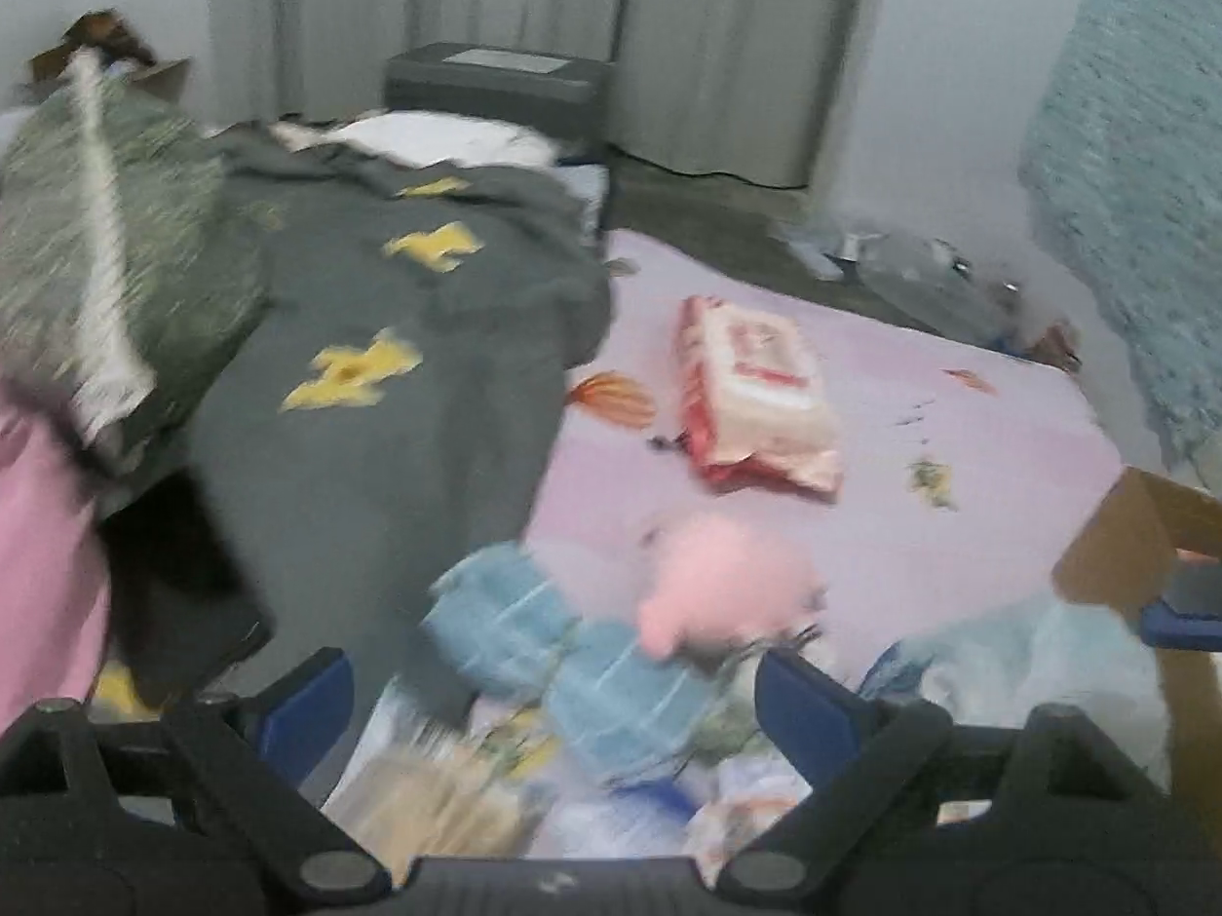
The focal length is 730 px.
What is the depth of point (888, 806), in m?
0.070
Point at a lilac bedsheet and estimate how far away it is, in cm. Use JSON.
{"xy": [968, 449], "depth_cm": 58.2}
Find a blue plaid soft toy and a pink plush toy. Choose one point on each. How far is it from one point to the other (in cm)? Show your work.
Blue plaid soft toy: at (549, 644), depth ≈ 34.9 cm
Pink plush toy: at (729, 591), depth ≈ 36.0 cm
Offset in the image plane ≈ 9.4 cm
Depth offset = 36.0 − 34.9 = 1.1 cm
Total distance = √(offset in the image plane² + depth offset²) = √(9.4² + 1.1²) = 9.5 cm
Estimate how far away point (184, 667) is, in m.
0.294
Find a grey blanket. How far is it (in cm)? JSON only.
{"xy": [393, 371], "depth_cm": 41.6}
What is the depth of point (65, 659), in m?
0.278
